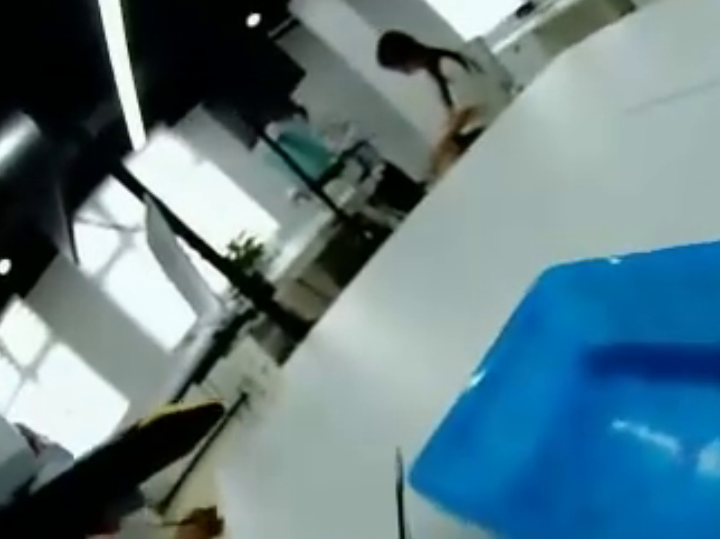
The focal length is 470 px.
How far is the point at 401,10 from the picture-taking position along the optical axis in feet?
12.33

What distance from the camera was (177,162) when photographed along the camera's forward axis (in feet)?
13.63

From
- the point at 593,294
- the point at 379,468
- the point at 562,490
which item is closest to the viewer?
the point at 562,490

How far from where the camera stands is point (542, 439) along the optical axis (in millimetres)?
195

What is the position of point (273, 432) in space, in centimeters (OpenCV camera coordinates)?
(-10.4, 19.0, 52.8)

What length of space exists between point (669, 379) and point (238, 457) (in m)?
0.54

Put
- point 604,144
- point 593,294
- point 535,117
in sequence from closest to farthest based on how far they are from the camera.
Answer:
point 593,294
point 604,144
point 535,117

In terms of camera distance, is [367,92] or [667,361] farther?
[367,92]

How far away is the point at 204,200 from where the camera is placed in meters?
4.19

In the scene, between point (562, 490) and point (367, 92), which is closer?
point (562, 490)

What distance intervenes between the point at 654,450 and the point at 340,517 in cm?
21.4

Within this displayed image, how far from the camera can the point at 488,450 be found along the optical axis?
0.613ft

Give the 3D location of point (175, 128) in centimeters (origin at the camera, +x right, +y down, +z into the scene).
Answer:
(-177.3, -138.2, 417.3)

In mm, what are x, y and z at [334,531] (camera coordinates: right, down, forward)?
(-20, 173, 281)

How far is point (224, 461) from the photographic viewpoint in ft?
1.97

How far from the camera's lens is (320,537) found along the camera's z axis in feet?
0.93

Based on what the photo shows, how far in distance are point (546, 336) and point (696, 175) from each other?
6.91 inches

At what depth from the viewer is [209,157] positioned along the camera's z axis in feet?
13.94

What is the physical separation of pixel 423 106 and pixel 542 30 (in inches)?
58.94

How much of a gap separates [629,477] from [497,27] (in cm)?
548.3

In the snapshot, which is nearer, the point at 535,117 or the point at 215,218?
the point at 535,117

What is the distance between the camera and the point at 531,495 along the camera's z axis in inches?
7.01

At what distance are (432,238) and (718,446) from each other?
1.656ft
